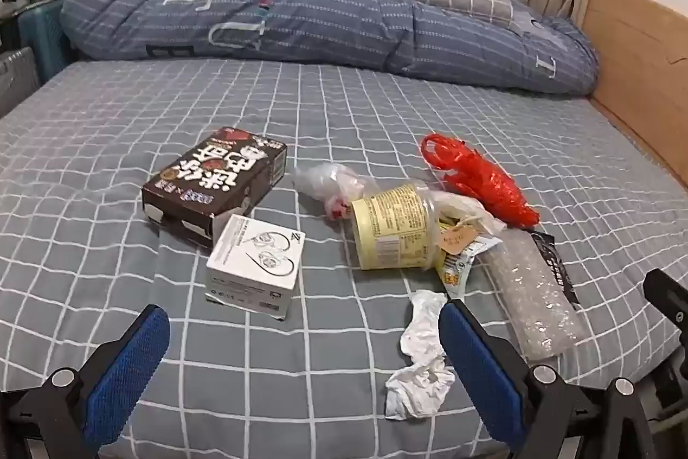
Query: Which way must the dark brown carton at column 217, row 182 move to reach the red plastic bag at column 480, row 176, left or right? Format: JSON
Result: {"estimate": "right"}
Query: The dark brown carton at column 217, row 182: which way does the yellow cup at column 387, row 230 have to move to get there, right or left? Format: JSON
Result: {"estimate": "left"}
Query: When the yellow cup at column 387, row 230 is moved to the small white box at column 257, row 266, does it go right or left in the photo? Format: JSON
Result: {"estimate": "left"}
Query: The dark brown carton at column 217, row 182 remains still. In the picture, must the small white box at column 257, row 266 travel down or up to get to it? Format: JSON
Result: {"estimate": "up"}
Query: Does the small white box at column 257, row 266 stay within the width that fits between gripper fingers opened to 1 in? Format: JSON
Result: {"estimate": false}
